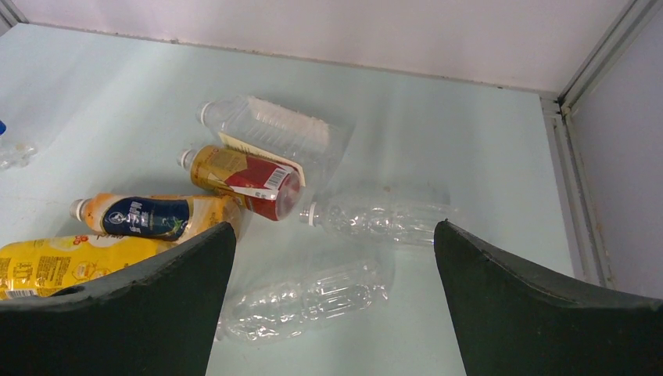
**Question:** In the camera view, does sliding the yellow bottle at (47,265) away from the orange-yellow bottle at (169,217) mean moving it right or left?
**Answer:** left

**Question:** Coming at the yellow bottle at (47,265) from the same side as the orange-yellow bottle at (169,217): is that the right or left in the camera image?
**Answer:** right

